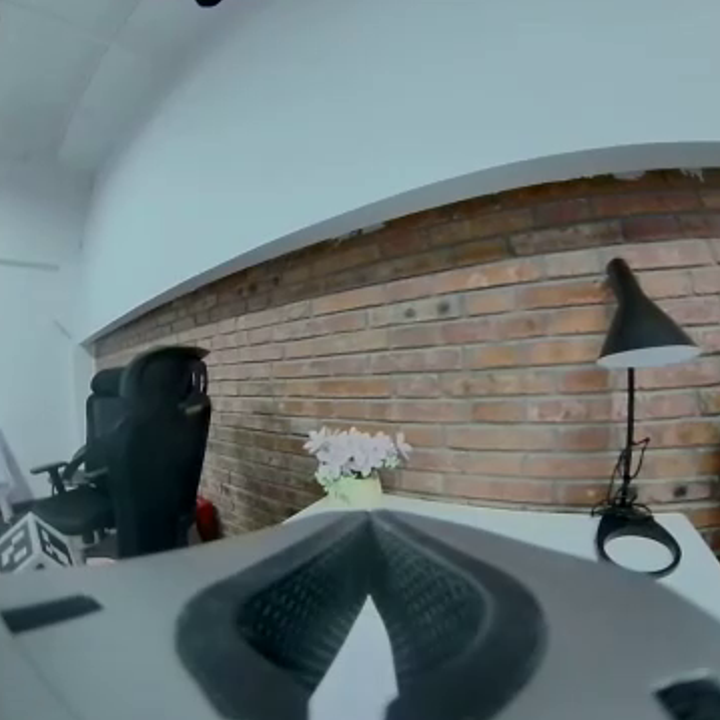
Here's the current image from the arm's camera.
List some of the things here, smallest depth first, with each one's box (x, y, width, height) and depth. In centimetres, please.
- black desk lamp: [594, 259, 106, 319], 30.9 cm
- black office chair: [32, 347, 179, 211], 58.9 cm
- white vase: [327, 473, 56, 36], 65.4 cm
- red fire extinguisher: [195, 497, 28, 47], 117.5 cm

